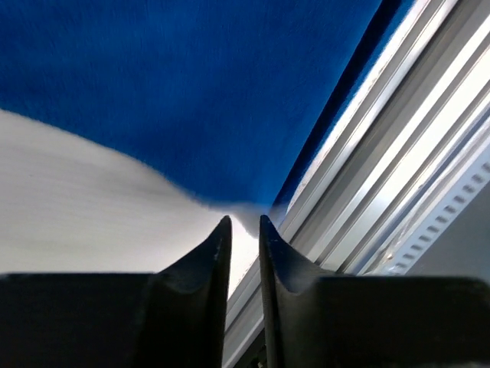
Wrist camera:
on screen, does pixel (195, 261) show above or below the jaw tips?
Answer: below
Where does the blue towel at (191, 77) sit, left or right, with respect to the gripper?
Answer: left
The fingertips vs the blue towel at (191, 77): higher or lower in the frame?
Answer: lower
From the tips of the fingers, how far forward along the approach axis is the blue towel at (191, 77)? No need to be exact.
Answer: 0.04m
